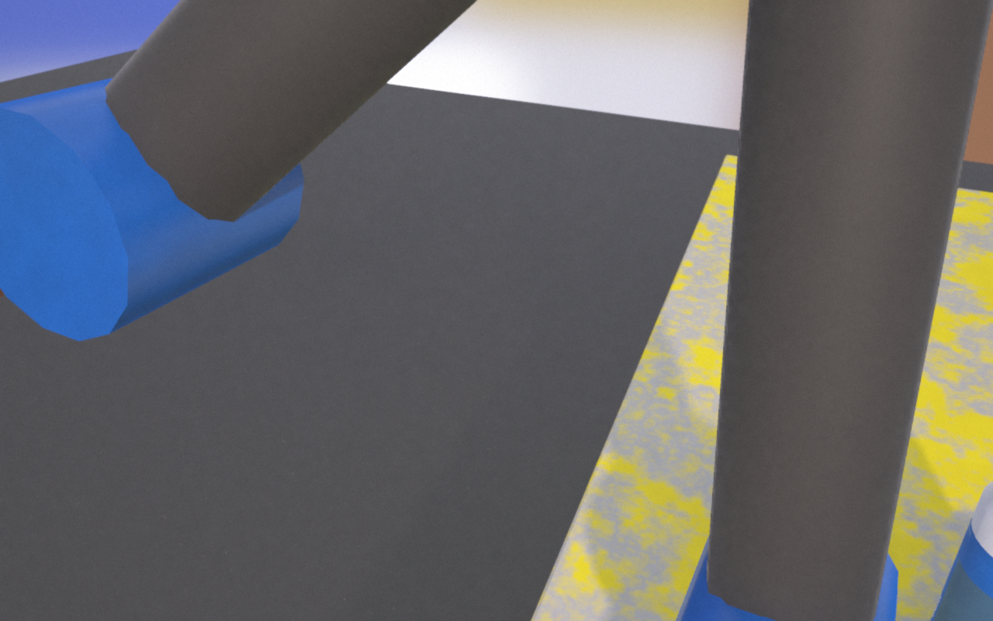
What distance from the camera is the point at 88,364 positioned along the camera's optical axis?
2200 millimetres

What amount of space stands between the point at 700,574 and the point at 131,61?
0.258 meters

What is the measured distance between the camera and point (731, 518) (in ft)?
0.872

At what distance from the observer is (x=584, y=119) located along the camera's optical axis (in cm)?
455.7

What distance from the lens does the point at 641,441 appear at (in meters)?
0.574

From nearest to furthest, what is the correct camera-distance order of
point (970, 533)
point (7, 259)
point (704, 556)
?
point (7, 259) → point (704, 556) → point (970, 533)

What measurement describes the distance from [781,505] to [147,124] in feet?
0.706

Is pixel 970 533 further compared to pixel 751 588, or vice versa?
pixel 970 533

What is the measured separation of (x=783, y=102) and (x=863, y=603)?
16.2cm

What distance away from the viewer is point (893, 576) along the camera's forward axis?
0.310 meters

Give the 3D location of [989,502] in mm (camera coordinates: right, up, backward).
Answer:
(216, -84, -368)

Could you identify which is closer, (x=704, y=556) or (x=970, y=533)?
(x=704, y=556)

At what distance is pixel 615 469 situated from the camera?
0.546 metres

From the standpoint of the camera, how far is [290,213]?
0.990ft

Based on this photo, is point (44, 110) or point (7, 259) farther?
point (7, 259)

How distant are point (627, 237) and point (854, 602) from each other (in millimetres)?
2899

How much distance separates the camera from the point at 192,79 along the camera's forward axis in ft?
0.755

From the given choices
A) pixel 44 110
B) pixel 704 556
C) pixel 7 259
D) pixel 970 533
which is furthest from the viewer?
pixel 970 533

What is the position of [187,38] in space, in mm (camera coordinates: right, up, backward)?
(-84, 74, -229)

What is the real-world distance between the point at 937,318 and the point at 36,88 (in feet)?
16.469

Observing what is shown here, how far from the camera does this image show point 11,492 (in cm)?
175.6

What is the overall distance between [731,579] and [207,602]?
145.5cm

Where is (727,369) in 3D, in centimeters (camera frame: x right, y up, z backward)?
(7.0, -1.8, -25.3)
